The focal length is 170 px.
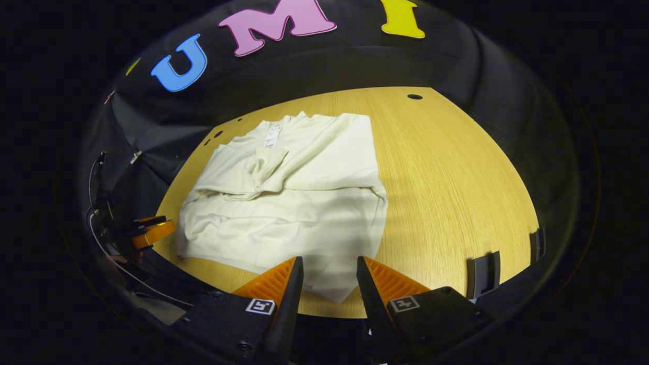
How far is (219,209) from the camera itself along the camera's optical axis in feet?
1.004

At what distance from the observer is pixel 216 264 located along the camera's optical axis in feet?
0.726

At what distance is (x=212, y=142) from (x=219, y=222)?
0.556 metres

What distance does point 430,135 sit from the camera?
312mm

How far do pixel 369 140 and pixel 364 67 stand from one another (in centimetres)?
43.8

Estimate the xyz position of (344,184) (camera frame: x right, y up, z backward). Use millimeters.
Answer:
(32, -3, -272)

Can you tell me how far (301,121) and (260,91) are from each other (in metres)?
0.344

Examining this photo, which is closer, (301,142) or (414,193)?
(414,193)

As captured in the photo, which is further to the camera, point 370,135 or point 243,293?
point 370,135

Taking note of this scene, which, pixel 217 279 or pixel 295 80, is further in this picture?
pixel 295 80

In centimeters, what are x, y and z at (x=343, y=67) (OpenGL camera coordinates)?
(7.2, 50.0, -49.2)

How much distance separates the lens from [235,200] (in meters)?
0.310

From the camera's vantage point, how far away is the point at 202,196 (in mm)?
353

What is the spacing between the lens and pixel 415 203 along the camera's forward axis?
0.220 m

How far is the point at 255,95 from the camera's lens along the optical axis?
0.595 m

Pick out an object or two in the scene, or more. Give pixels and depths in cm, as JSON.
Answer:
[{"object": "garment", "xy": [286, 204], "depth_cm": 27.9}, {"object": "table", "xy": [458, 178], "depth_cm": 22.4}]

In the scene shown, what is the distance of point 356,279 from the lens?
0.166m

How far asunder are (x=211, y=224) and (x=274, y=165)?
7.34 inches
